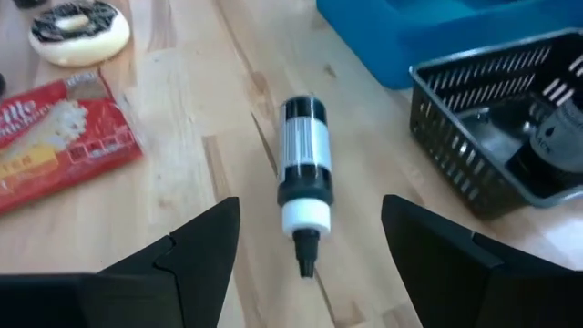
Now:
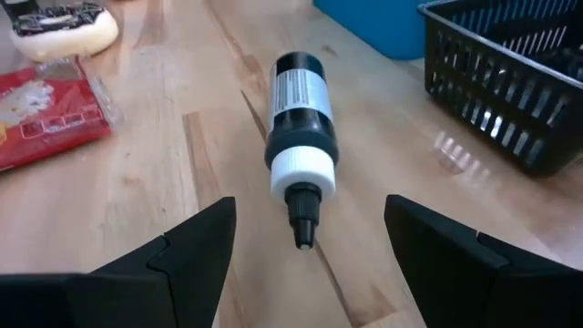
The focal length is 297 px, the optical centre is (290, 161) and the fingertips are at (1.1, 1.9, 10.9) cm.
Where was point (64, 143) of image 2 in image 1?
[105, 165]
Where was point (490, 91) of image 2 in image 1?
[456, 153]
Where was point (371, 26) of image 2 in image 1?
[369, 53]
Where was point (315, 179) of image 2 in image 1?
[316, 227]
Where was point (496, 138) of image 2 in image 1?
[457, 184]
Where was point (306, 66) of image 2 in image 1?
[312, 113]
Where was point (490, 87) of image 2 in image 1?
[456, 150]
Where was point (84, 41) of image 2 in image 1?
[102, 48]
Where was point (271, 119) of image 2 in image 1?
[282, 165]
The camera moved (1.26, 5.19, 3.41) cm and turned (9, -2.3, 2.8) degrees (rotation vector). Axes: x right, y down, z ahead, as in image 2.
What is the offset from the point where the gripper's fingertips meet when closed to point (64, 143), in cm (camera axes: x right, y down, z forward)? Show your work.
Same point in image 1: (105, 165)
Lens distortion: small
With the camera's turn undone = (105, 165) rotated by (-9, 2.3, -2.8) degrees = (120, 220)
Shift in y = 220 - 143 = 77 px
Pixels from centre = 220 - 161 = 59 px
Depth = (focal length * move down - pixels from centre * move ahead) / shift = (297 * 5.19 - 59 * 3.41) / 77 = (1541.43 - 201.19) / 77 = 1340.24 / 77 = 17.4 cm
Right of the camera ~ -13.4 cm
Down from the camera ~ -1.1 cm
Offset = (right, down, depth) - fingertips = (-13.4, -1.1, 17.4) - (1.1, 1.9, 10.9) = (-14.5, -3.0, 6.5) cm
Between the fingers? no
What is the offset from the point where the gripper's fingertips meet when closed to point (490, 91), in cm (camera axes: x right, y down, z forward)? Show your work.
Same point in image 1: (456, 153)
Lens distortion: small
With the camera's turn undone = (456, 153) rotated by (-9, 2.3, -2.8) degrees = (474, 192)
Shift in y = 192 - 91 = 101 px
Pixels from centre = 192 - 161 = 31 px
Depth = (focal length * move down - pixels from centre * move ahead) / shift = (297 * 5.19 - 31 * 3.41) / 101 = (1541.43 - 105.71) / 101 = 1435.72 / 101 = 14.2 cm
Right of the camera = (x - centre x) * depth / focal length = (490 - 290) * 14.2 / 297 = 9.6 cm
Down from the camera = (y - centre y) * depth / focal length = (91 - 161) * 14.2 / 297 = -3.3 cm
Offset = (right, down, depth) - fingertips = (9.6, -3.3, 14.2) - (1.1, 1.9, 10.9) = (8.5, -5.2, 3.3) cm
Between the fingers? no
